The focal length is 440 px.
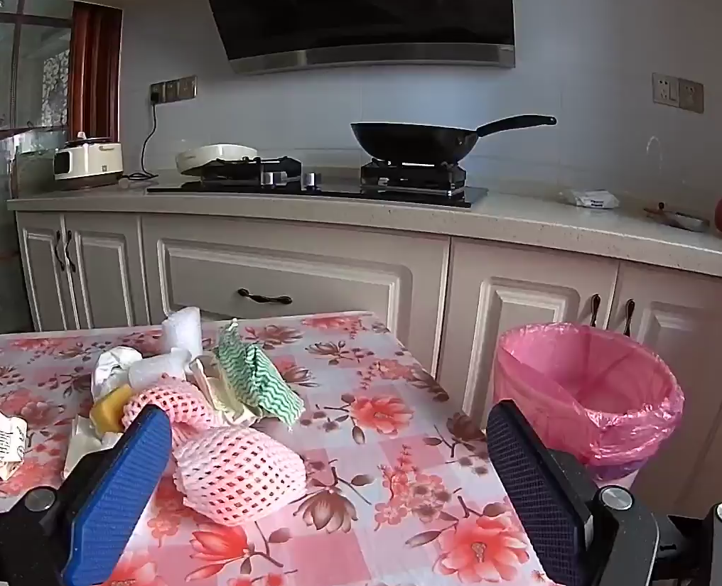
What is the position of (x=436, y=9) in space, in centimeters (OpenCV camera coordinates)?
(21.1, -74.2, 96.7)

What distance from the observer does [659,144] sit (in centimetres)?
98.5

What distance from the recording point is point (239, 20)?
3.726 ft

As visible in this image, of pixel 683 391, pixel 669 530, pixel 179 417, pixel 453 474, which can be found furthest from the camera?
pixel 683 391

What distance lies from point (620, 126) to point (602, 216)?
44.1 centimetres

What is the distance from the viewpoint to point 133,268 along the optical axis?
103.0 cm

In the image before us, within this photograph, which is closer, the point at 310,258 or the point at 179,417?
the point at 179,417

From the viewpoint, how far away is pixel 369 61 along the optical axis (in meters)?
1.149

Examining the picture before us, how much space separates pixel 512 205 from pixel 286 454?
2.222ft

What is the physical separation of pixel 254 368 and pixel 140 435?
13.62 inches

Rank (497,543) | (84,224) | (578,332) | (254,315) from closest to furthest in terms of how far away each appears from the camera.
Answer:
(497,543) → (578,332) → (254,315) → (84,224)

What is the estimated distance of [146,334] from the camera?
0.665 metres

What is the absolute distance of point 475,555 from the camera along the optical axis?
298 mm

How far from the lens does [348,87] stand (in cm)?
126.7

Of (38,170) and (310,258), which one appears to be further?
(38,170)

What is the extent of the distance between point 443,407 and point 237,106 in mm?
1319

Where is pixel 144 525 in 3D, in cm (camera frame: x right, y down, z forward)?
(-18.0, 19.8, 30.0)

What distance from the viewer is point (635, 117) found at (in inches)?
39.06

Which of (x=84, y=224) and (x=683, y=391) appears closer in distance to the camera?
(x=683, y=391)

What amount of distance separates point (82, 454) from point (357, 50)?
1.197 m

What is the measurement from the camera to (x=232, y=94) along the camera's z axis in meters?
1.410

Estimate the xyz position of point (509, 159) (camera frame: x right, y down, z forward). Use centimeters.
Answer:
(42.9, -37.9, 116.5)

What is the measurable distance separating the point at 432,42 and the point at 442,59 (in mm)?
56
